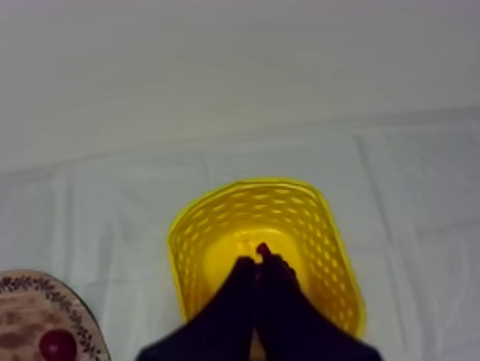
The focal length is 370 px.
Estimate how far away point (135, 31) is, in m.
0.374
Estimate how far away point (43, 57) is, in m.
0.364
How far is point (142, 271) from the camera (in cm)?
45.9
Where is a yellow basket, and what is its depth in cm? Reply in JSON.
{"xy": [270, 210], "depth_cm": 44.8}
